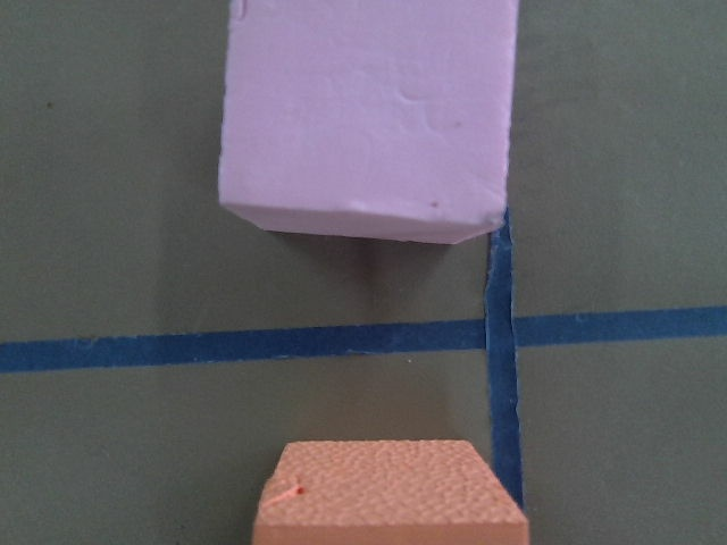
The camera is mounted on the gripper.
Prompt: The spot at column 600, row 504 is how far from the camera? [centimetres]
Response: It's about 17.2 centimetres away.

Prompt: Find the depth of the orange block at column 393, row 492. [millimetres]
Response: About 127 millimetres from the camera.

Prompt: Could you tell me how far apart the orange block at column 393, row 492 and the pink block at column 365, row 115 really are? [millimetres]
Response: Roughly 87 millimetres in a straight line.

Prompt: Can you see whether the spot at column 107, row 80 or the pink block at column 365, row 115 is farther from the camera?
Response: The spot at column 107, row 80.

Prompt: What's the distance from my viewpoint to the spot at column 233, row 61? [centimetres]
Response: I'd estimate 11.0 centimetres.

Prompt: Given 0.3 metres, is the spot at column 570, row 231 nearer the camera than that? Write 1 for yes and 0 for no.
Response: 1

